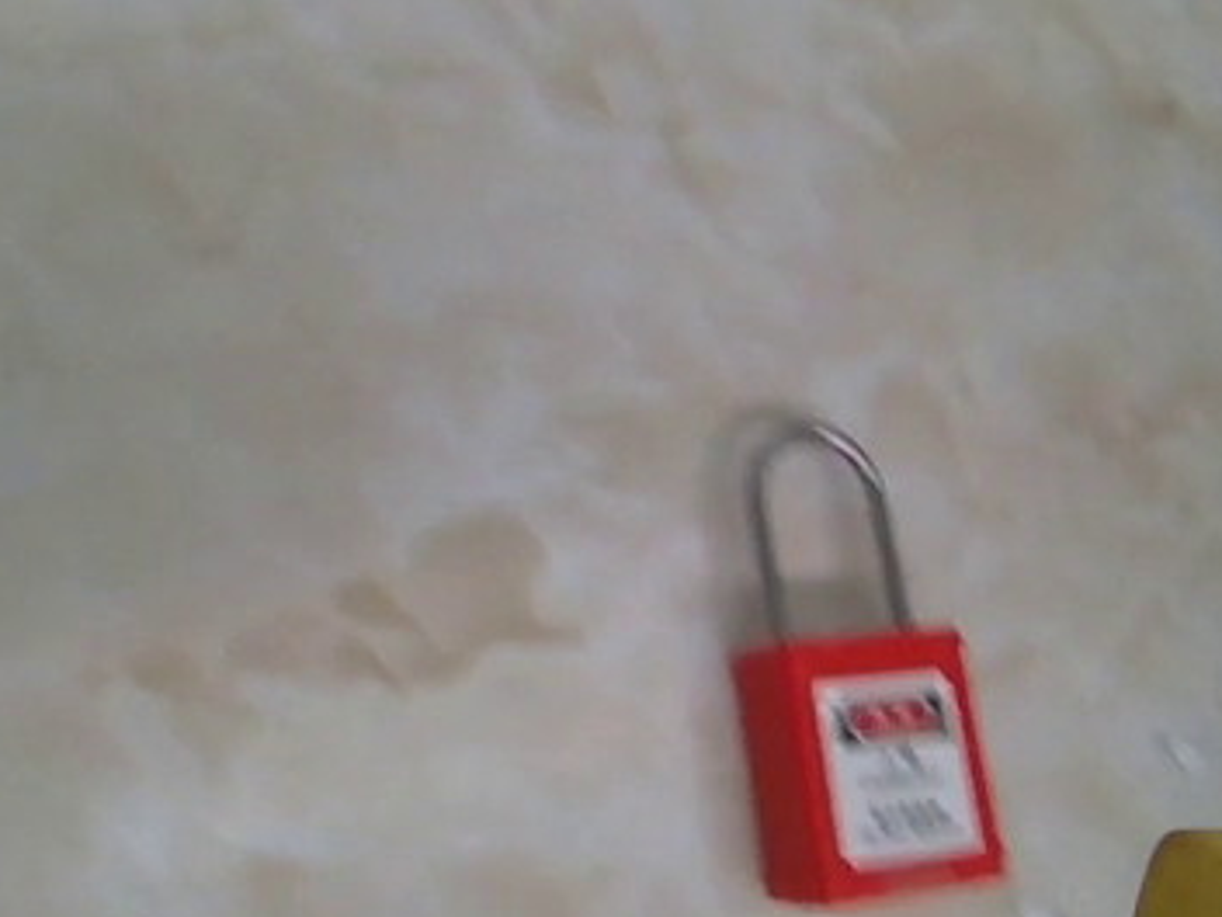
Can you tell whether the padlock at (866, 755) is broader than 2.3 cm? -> Yes
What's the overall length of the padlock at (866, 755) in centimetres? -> 9.1 cm
